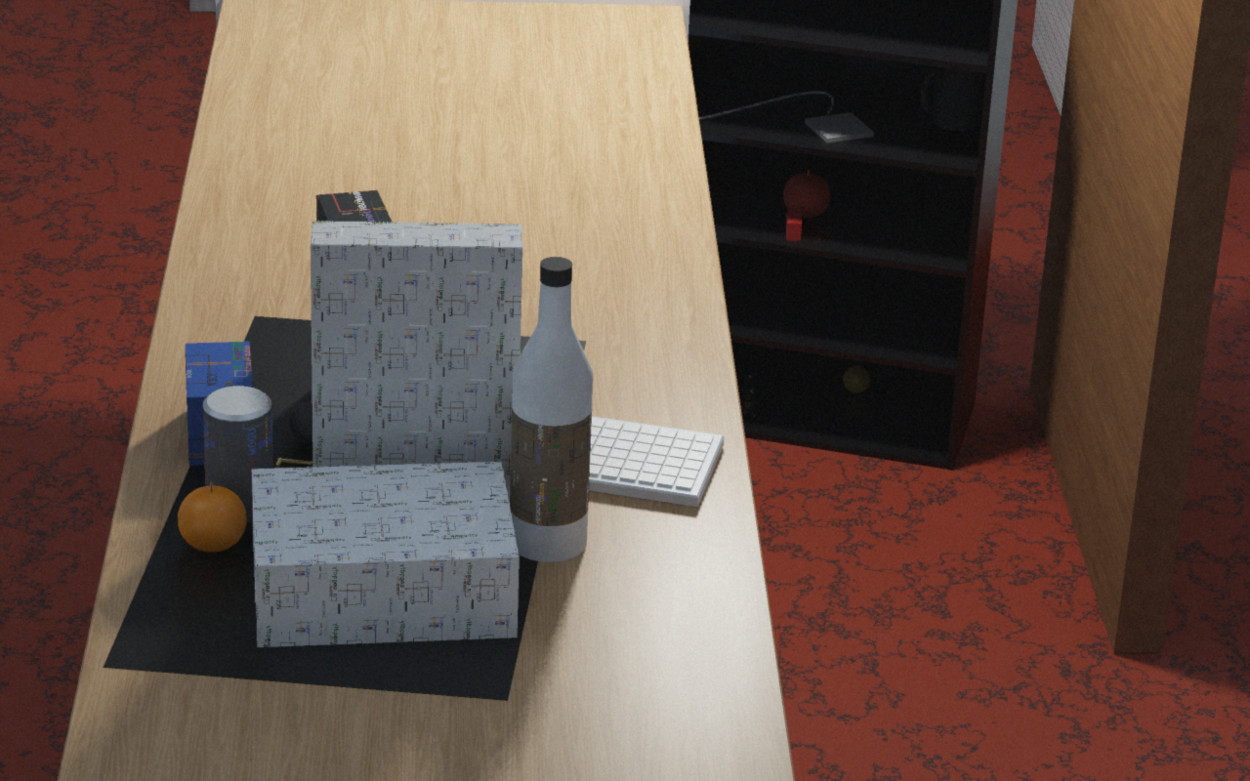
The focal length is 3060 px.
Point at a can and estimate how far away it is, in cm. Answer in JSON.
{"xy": [237, 439], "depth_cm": 293.4}
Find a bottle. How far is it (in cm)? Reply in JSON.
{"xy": [552, 428], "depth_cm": 287.4}
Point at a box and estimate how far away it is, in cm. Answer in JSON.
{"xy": [384, 554], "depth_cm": 277.9}
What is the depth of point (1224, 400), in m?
4.895
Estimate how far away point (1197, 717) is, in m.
4.107
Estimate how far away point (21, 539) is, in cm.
439.0
